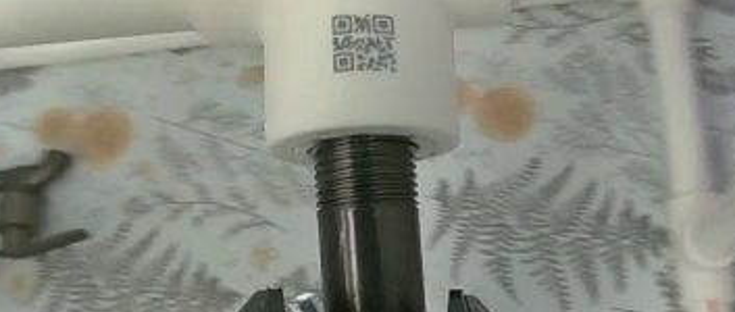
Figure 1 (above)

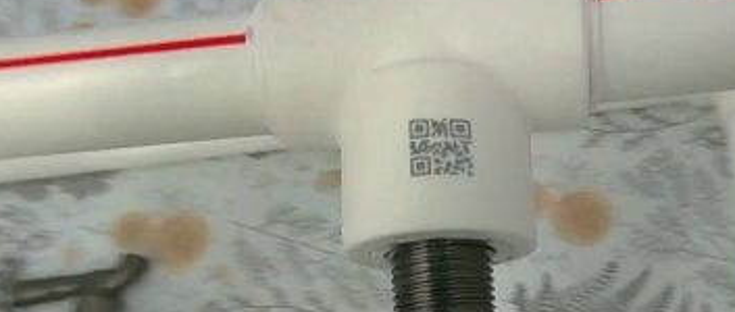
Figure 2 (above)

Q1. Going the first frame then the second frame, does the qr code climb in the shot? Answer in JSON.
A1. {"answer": "no"}

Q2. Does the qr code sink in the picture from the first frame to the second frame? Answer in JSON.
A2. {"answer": "yes"}

